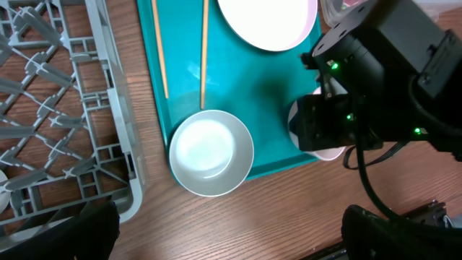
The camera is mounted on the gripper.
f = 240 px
<question>Does the thin wooden chopstick at (159, 36) lie within pixel columns width / 2 to width?</question>
<answer>no</answer>
<question>If the thin wooden chopstick at (159, 36) switched sides relative to the gripper, would it end up on the camera's left?</question>
<answer>no</answer>
